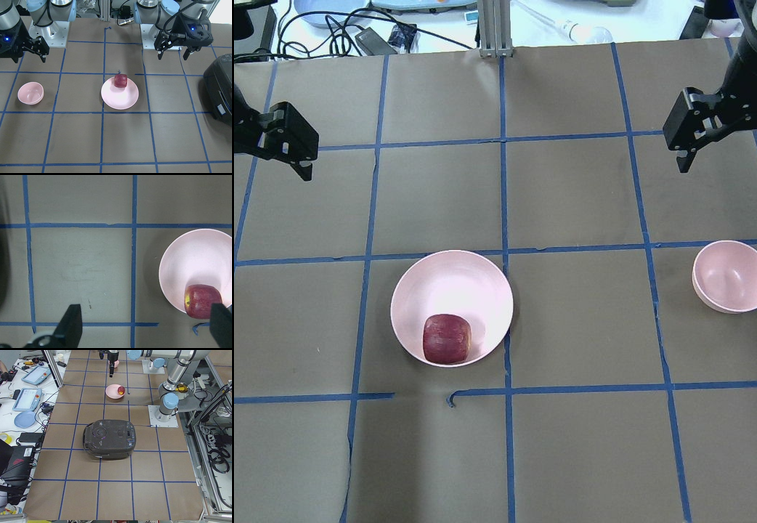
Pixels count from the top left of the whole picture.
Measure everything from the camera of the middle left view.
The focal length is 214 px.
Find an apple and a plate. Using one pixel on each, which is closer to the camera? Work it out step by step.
Apple: at (202, 301), depth: about 42.9 cm
Plate: at (204, 258), depth: about 49.2 cm
Compare the depths: 42.9 < 49.2
Closer to the camera: apple
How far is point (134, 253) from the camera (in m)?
0.49
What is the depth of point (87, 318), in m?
0.51
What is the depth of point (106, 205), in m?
0.48
